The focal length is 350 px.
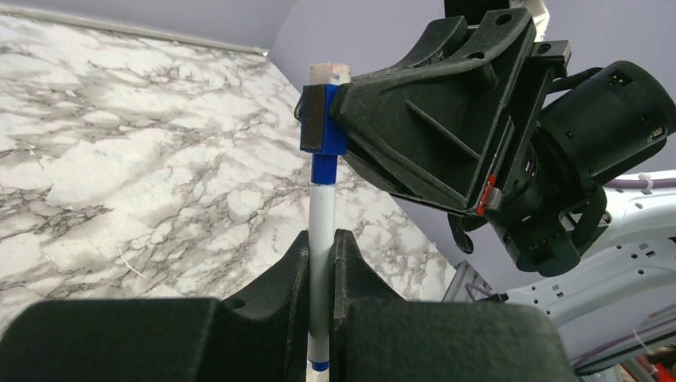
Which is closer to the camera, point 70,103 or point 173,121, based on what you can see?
point 70,103

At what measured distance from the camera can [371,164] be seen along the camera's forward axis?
145 mm

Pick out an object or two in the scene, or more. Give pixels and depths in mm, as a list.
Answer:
- white-barrelled pen [321,219]: 117 mm

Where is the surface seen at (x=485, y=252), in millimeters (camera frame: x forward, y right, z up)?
(787, 329, -131)

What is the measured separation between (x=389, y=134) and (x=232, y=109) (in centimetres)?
57.4

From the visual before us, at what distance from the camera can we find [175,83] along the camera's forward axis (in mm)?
581

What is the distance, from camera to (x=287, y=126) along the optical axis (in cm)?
72.4

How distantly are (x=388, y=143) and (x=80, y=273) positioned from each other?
0.330 metres

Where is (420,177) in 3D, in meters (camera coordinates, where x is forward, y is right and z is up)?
(0.135, 0.031, 0.007)

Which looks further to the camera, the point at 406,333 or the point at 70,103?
the point at 70,103

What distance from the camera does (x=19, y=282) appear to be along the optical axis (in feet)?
0.928

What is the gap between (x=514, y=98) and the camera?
0.175 metres

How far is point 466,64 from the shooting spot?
14.2 cm

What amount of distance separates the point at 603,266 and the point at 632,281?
3.0cm

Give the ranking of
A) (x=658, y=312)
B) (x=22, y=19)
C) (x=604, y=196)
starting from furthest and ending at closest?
(x=658, y=312)
(x=22, y=19)
(x=604, y=196)

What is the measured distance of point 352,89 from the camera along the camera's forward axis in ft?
0.359

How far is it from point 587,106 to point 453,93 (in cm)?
12.0

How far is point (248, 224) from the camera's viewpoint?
18.91 inches
